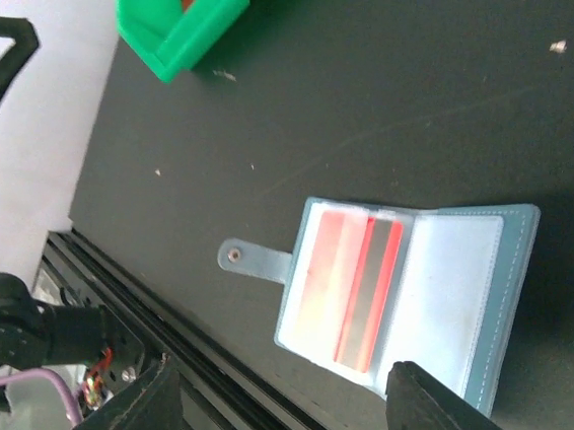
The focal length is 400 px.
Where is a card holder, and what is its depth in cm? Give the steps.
Position in the image: (388, 284)
Endpoints: (354, 381), (383, 207)
Size in pixels = √((383 − 354)² + (381 − 207)²) = 176 px
True size ≈ 9.8 cm
Distance from the camera = focal length × true size ÷ size in pixels = 400 × 9.8 ÷ 176 = 22.3 cm
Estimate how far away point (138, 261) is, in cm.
44.1
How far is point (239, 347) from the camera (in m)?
0.304
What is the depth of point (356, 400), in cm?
22.5
